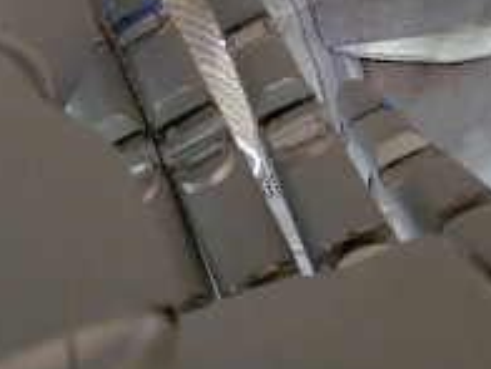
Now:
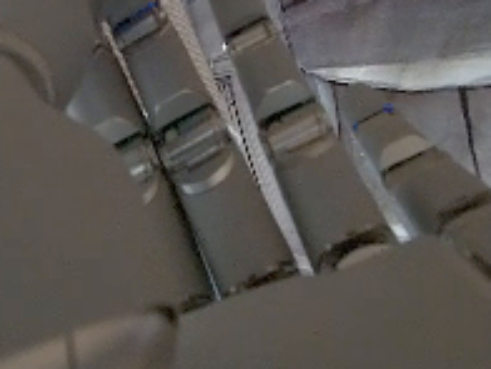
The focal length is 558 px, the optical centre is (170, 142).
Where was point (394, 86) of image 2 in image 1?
[429, 59]
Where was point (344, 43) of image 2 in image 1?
[374, 17]
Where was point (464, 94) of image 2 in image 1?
out of view
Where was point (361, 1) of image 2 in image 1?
out of view
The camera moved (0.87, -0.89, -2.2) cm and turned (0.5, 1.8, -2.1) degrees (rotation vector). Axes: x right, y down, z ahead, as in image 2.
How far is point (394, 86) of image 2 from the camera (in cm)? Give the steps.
In image 1: (429, 59)
Lens distortion: small, but non-square pixels can throw off triangulation
Depth by eye: about 59.5 cm
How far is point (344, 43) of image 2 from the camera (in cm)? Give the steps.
In image 1: (374, 17)
Lens distortion: small, but non-square pixels can throw off triangulation
Depth by eye: about 63.0 cm
